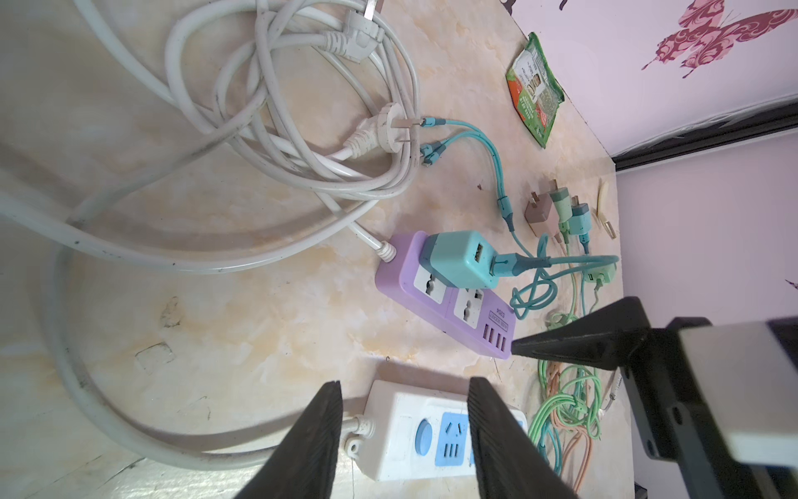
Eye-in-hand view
Reading the photo as a north-up map, which of the white power strip seen at <419, 442> or the teal charger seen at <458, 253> would you reach first when walking in from its southern edge?

the white power strip

Taking image rows numbered from the bottom, is the row of the white power strip seen at <419, 442> minus the row of the teal charger negative or positive?

negative

